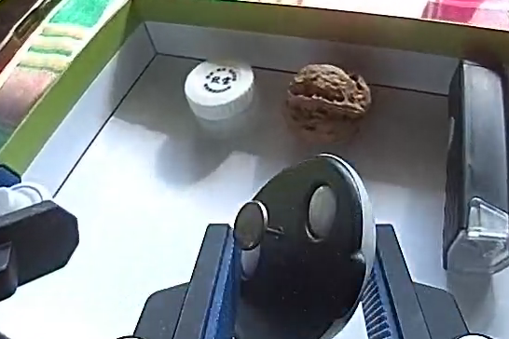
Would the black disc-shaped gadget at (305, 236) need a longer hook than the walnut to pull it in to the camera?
no
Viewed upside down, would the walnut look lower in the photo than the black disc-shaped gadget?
yes
